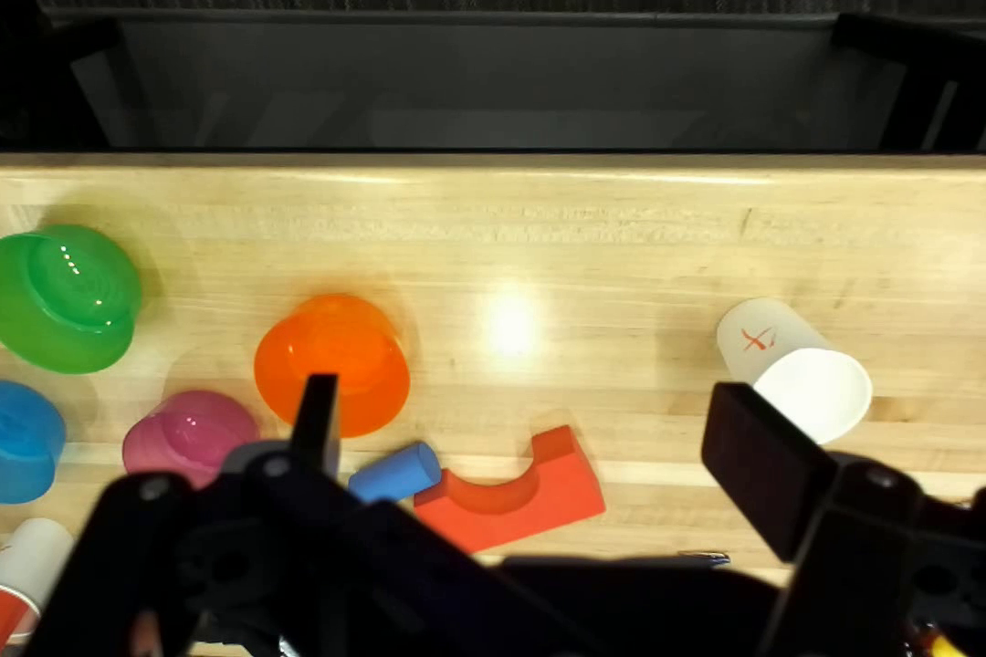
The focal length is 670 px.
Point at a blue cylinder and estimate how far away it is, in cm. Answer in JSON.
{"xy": [395, 477], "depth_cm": 57.0}
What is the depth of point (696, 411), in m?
0.556
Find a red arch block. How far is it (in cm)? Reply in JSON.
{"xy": [480, 516], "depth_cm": 58.2}
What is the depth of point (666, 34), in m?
1.293
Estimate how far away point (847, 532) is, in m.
0.092
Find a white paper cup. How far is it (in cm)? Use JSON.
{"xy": [813, 381], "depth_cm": 42.6}
